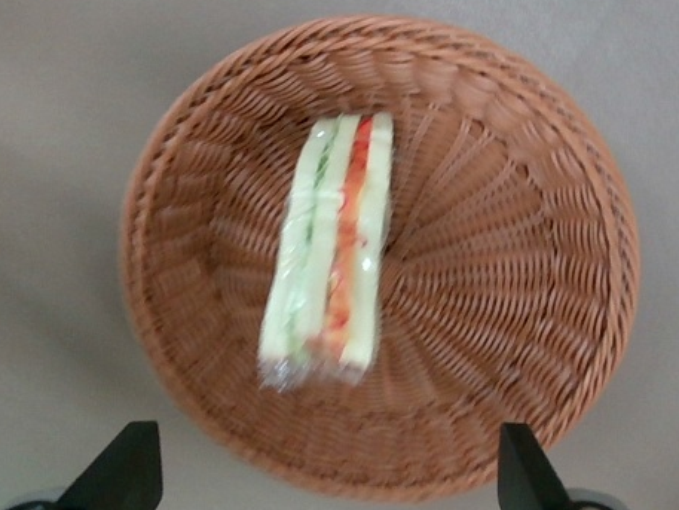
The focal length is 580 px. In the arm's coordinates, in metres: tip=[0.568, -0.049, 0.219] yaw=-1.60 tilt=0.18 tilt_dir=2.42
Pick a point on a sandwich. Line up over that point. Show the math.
Sandwich: at (329, 249)
Where the gripper would land: (377, 286)
Offset right in the picture ≈ -0.023 m
Offset up in the picture ≈ 0.015 m
Picture right, in the arm's axes = (cos(yaw), sin(yaw)) = (cos(-1.60), sin(-1.60)) = (-0.029, -1.000)
Picture up, in the arm's axes = (-sin(yaw), cos(yaw)) = (1.000, -0.029)
Move = offset right · picture right + offset up · picture up = -0.023 · (-0.029, -1.000) + 0.015 · (1.000, -0.029) = (0.016, 0.023) m
New position = tip + move = (0.568, -0.049) + (0.016, 0.023) = (0.584, -0.026) m
Length of the move = √(0.016² + 0.023²) = 0.028 m
Lined up before moving (within 0.02 m)? 0.028 ≥ 0.02, so no
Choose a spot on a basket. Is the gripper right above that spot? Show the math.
Basket: at (522, 255)
Where the gripper would land: (377, 286)
Offset right in the picture ≈ 0.079 m
Offset up in the picture ≈ -0.012 m (as if seen from straight overhead; perspective puts the point's pixel above the landing spot)
Picture right, in the arm's axes = (cos(yaw), sin(yaw)) = (cos(-1.60), sin(-1.60)) = (-0.029, -1.000)
Picture up, in the arm's axes = (-sin(yaw), cos(yaw)) = (1.000, -0.029)
Move = offset right · picture right + offset up · picture up = 0.079 · (-0.029, -1.000) + (-0.012) · (1.000, -0.029) = (-0.014, -0.079) m
New position = tip + move = (0.568, -0.049) + (-0.014, -0.079) = (0.554, -0.128) m
Length of the move = √((-0.014)² + (-0.079)²) = 0.080 m
Lined up (within 0.02 m)? 0.080 ≥ 0.02, so no
